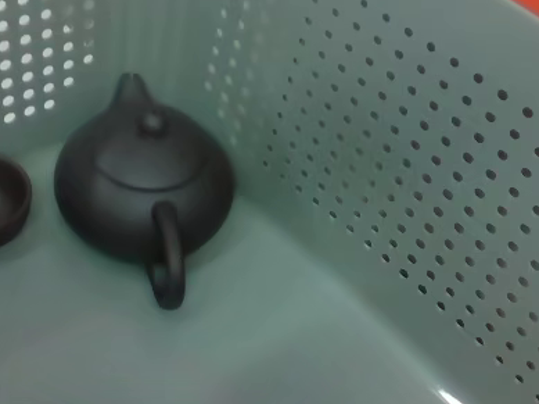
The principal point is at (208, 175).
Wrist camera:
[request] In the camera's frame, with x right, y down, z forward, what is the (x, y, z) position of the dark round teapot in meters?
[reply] (-0.028, -0.001, 0.359)
